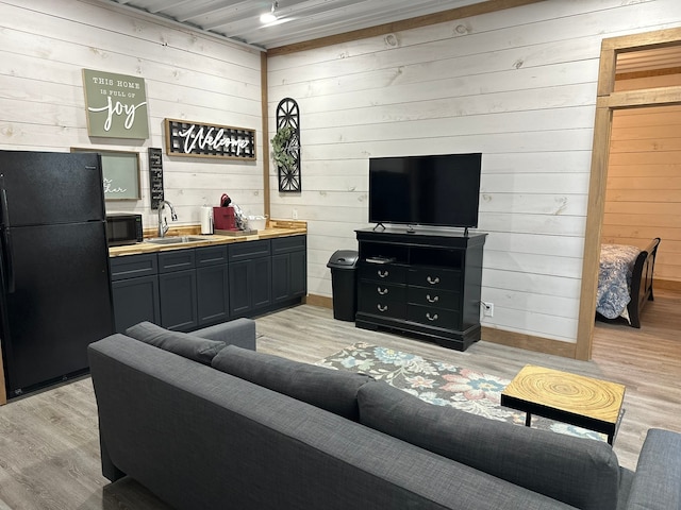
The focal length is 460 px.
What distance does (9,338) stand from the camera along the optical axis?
10.0ft

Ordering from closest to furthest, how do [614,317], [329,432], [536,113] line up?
[329,432], [536,113], [614,317]

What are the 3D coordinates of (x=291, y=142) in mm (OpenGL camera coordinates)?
(-595, 1350, -5566)

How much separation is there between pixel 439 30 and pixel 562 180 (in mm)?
1812

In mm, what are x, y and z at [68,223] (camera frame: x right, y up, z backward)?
(-1903, 220, -3240)

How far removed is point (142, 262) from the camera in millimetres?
3922

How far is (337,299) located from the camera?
5043 mm

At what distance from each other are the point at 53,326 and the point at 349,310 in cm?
274

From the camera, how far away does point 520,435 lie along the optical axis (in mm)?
1210

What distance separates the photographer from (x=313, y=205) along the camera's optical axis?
18.1 ft

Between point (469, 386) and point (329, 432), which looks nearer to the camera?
point (329, 432)

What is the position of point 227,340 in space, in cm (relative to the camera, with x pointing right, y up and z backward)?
(-64, -48, -260)

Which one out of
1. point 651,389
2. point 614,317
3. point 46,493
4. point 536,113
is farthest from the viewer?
point 614,317

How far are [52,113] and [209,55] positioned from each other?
5.96 feet

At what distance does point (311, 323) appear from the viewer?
495 cm

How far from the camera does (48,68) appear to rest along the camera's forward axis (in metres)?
3.78

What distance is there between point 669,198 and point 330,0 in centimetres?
536

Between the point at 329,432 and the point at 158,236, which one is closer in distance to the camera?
the point at 329,432

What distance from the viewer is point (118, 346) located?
79.4 inches

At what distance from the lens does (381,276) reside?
4594 millimetres

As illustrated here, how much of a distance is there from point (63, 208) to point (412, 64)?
334 centimetres

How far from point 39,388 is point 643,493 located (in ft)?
11.8

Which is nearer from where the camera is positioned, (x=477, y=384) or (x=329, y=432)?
(x=329, y=432)
